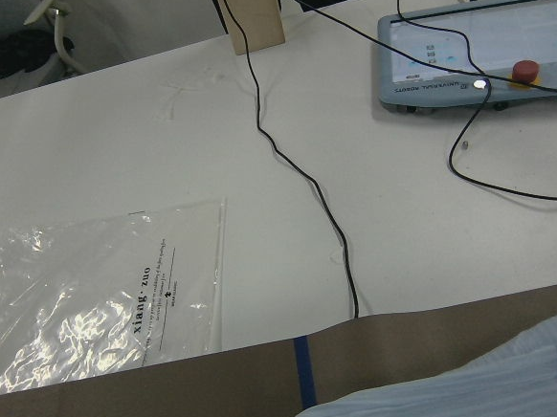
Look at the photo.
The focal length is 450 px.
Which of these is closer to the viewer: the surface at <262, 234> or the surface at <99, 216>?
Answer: surface at <262, 234>
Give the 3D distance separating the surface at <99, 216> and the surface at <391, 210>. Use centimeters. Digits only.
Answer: 38.9
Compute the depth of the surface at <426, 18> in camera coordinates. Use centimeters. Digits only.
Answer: 68.6
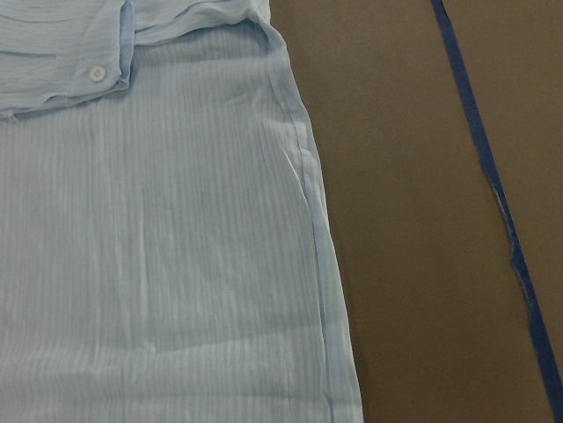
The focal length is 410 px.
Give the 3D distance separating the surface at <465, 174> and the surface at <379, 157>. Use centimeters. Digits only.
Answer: 5.8
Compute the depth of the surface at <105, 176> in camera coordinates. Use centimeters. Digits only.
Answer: 30.2
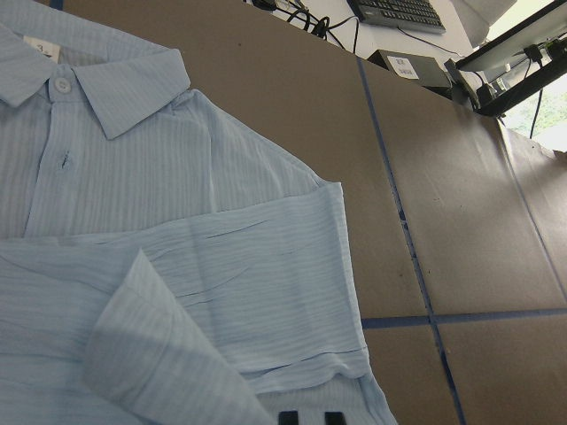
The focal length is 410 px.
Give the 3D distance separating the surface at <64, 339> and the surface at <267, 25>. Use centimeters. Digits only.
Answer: 42.9
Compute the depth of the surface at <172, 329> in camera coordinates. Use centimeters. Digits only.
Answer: 27.4
